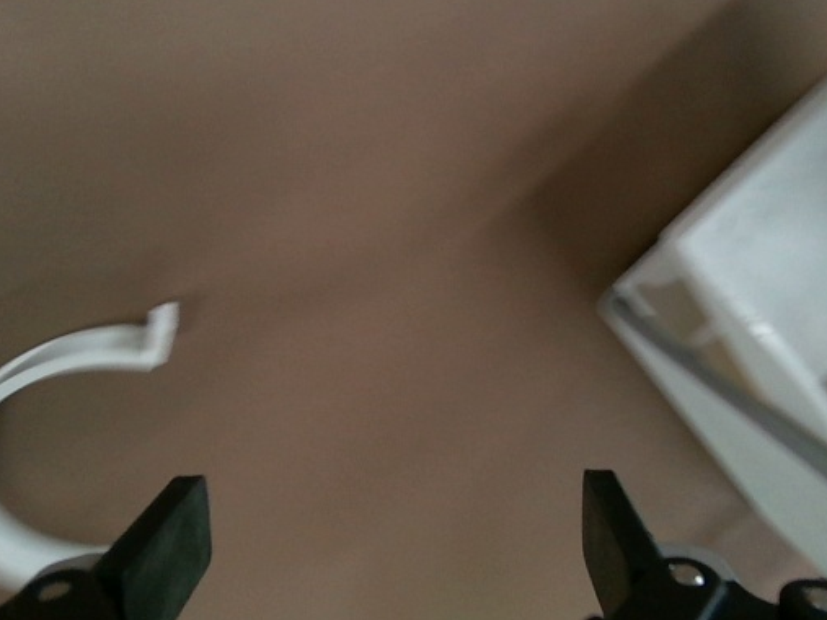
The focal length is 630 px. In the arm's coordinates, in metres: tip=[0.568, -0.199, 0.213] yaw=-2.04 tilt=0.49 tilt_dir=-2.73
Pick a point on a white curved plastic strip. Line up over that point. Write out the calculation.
White curved plastic strip: pixel (4, 552)
Spot straight below the gripper: (267, 219)
Error right in the picture ~ -0.170 m
Error up in the picture ~ -0.171 m
Picture right, in the arm's axes = (cos(yaw), sin(yaw)) = (cos(-2.04), sin(-2.04)) = (-0.452, -0.892)
Picture up, in the arm's axes = (-sin(yaw), cos(yaw)) = (0.892, -0.452)
Move = error right * picture right + error up * picture up = -0.170 * (-0.452, -0.892) + (-0.171) * (0.892, -0.452) = (-0.076, 0.229) m
Target = tip + move = (0.568, -0.199) + (-0.076, 0.229) = (0.492, 0.030) m
Length of the move = sqrt((-0.076)**2 + 0.229**2) = 0.241 m
Lined up before the move (within 0.02 m)? 0.241 >= 0.02, so no
